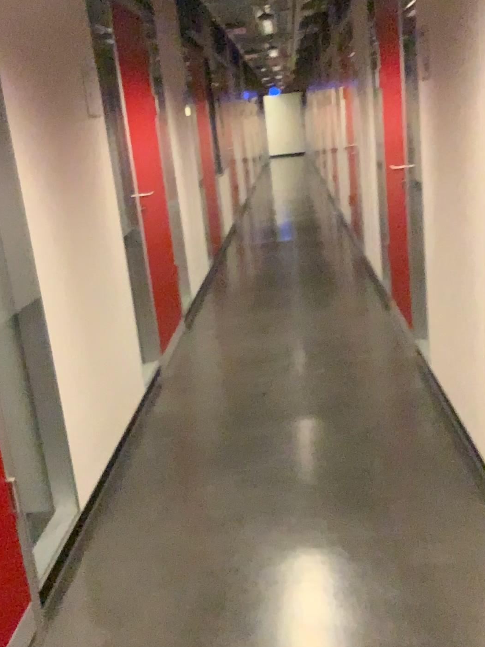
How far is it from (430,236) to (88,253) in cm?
156

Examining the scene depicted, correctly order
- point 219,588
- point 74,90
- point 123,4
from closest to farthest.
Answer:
1. point 219,588
2. point 74,90
3. point 123,4

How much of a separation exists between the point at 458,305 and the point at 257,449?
1.06 metres

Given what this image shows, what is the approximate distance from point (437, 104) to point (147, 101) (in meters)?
2.16

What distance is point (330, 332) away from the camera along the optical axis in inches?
189

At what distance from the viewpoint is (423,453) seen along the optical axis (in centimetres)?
303

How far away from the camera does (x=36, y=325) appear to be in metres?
2.55

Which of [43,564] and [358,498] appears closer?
[43,564]

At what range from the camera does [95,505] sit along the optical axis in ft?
9.62

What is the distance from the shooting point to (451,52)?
267cm

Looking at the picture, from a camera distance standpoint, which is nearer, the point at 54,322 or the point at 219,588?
the point at 219,588

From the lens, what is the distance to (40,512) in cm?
264

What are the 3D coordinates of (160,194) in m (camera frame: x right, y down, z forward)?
(-0.53, -0.84, 4.81)

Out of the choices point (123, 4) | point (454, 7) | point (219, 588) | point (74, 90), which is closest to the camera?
point (219, 588)

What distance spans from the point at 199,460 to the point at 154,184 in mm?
2085

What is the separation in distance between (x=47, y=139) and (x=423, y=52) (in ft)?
5.36

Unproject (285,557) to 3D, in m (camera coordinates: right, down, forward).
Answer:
(0.14, 0.77, 2.44)

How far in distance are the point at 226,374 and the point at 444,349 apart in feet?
4.49

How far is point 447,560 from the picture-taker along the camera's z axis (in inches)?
91.6

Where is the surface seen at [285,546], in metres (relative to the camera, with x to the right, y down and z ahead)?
(0.15, 0.75, 2.50)

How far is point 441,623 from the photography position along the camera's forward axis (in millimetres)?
2055

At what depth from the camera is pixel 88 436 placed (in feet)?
9.72
